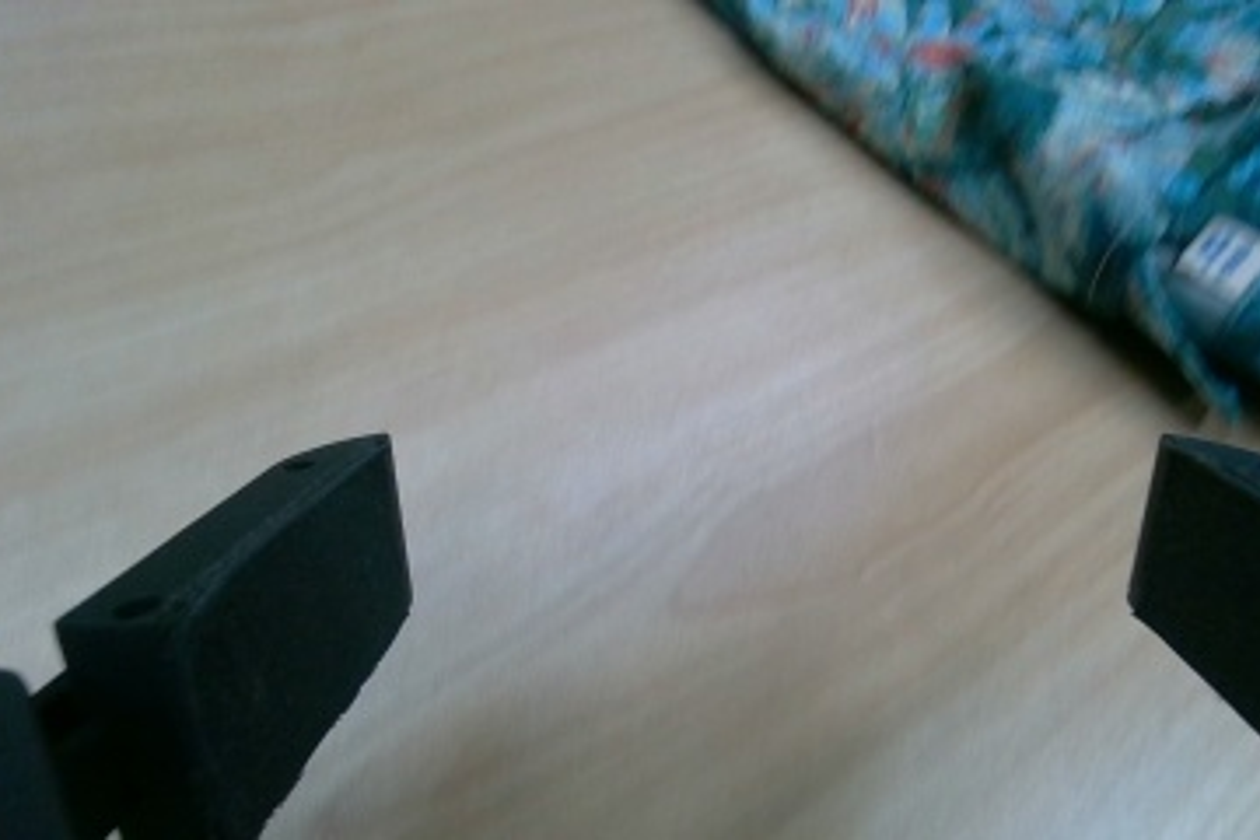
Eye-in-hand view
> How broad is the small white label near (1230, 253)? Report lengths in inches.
0.6 inches.
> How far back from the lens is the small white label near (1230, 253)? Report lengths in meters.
0.164 meters.
